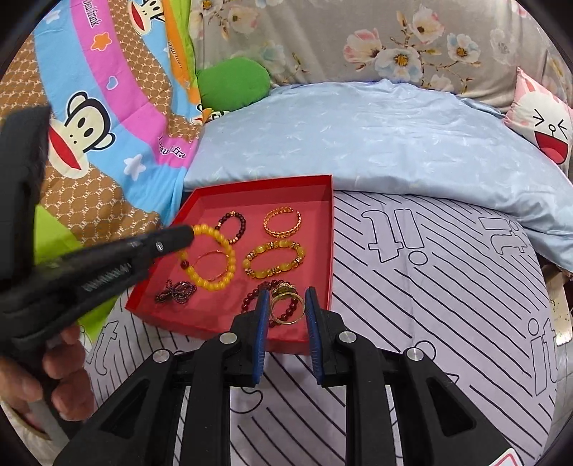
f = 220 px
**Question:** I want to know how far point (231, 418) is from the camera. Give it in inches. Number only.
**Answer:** 6.4

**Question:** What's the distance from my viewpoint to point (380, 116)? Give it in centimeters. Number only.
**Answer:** 50.6

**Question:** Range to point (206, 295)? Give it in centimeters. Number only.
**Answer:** 27.0

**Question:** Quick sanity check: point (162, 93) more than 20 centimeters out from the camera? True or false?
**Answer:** true

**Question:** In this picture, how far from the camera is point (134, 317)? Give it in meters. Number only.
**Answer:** 0.261

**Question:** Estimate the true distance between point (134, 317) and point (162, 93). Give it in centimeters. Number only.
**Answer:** 61.4

